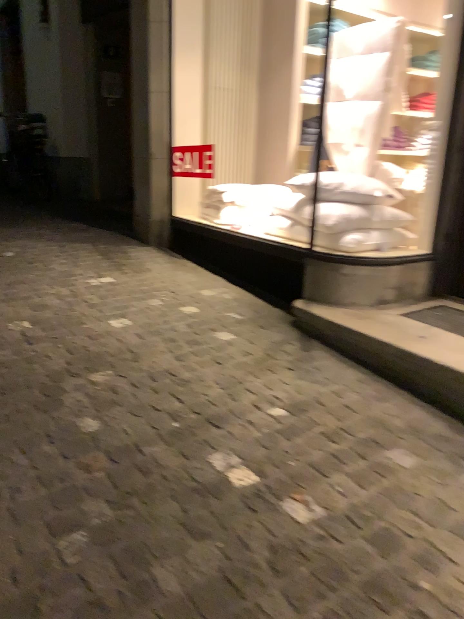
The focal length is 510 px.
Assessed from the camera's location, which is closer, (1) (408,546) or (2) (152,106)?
(1) (408,546)

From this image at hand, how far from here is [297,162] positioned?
4645mm

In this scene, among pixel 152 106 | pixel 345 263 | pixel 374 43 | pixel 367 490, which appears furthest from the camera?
pixel 152 106

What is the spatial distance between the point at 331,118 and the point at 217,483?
3086mm

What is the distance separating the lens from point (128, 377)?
2324 mm

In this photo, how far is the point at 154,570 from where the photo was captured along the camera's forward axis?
135 centimetres

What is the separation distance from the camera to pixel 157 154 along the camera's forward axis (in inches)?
176

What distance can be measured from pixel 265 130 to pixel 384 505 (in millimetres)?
3907

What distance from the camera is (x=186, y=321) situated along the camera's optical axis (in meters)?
2.98

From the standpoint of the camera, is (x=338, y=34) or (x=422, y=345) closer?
(x=422, y=345)

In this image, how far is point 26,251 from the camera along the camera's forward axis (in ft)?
13.7

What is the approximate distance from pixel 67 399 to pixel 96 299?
1178 millimetres

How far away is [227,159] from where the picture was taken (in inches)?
187

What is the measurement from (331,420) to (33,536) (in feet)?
3.84

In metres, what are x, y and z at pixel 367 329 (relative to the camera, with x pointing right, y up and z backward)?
(0.70, -0.14, -2.63)

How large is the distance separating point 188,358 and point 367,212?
1412mm

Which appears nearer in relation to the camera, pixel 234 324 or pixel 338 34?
pixel 234 324

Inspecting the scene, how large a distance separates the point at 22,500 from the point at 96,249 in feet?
10.0

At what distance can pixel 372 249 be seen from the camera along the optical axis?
3.08 metres

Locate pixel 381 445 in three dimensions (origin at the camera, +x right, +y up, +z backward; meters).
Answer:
(0.57, -0.54, -1.93)

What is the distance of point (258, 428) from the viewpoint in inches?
78.7

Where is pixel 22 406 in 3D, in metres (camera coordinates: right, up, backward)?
(-0.85, -0.42, -2.06)

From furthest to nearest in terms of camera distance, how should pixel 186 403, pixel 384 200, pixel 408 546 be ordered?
pixel 384 200 > pixel 186 403 > pixel 408 546
